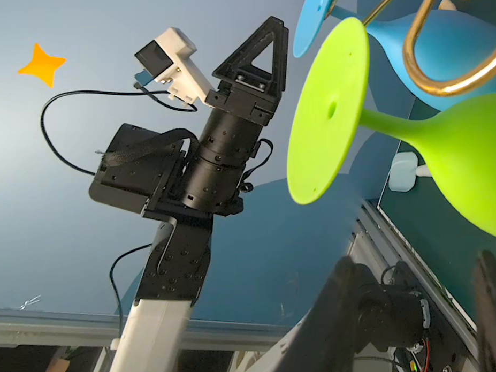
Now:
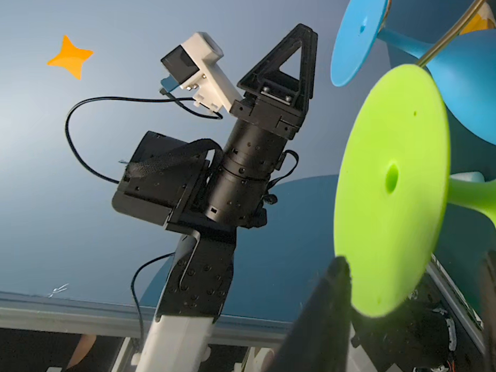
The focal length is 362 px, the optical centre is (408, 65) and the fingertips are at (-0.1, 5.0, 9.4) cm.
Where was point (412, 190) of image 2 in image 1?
[345, 111]
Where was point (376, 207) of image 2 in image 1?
[319, 133]
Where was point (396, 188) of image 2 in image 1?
[334, 114]
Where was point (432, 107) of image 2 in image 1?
[362, 45]
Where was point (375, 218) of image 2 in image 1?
[319, 136]
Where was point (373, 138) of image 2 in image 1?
[320, 82]
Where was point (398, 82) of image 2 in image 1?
[340, 34]
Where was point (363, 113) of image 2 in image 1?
[314, 65]
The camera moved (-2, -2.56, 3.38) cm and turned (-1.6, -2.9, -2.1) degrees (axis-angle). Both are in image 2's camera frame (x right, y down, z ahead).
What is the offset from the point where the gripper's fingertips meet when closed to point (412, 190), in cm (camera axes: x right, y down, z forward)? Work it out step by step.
Match in image 1: (345, 111)
Lens distortion: small
Corrected for the turn = (345, 111) rotated by (1.6, 2.9, 2.1) degrees = (362, 98)
Parallax in y = 98 - 190 = -92 px
Pixels from centre = 98 - 65 = 33 px
Depth = (focal length * move down - pixels from centre * move ahead) / parallax = (362 * (-2.56) - 33 * 3.38) / (-92) = (-926.72 - 111.54) / (-92) = -1038.26 / (-92) = 11.3 cm
Right of the camera ≈ 0.1 cm
Down from the camera ≈ 3.7 cm
From the fingertips = (right, down, depth) - fingertips = (0.1, 3.7, 11.3) - (-0.1, 5.0, 9.4) = (0.2, -1.3, 1.9) cm
If I closed now, would that point be between the fingertips? no
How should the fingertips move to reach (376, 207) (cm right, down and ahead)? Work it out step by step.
Match in image 1: (319, 133)
Lens distortion: small
Corrected for the turn = (319, 133) rotated by (1.6, 2.9, 2.1) degrees = (336, 119)
Parallax in y = 119 - 207 = -88 px
Pixels from centre = 119 - 65 = 54 px
Depth = (focal length * move down - pixels from centre * move ahead) / parallax = (362 * (-2.56) - 54 * 3.38) / (-88) = (-926.72 - 182.52) / (-88) = -1109.24 / (-88) = 12.6 cm
Right of the camera ≈ -1.1 cm
Down from the camera ≈ 4.6 cm
From the fingertips = (right, down, depth) - fingertips = (-1.1, 4.6, 12.6) - (-0.1, 5.0, 9.4) = (-1.0, -0.4, 3.2) cm
If I closed now, would that point be between the fingertips? no
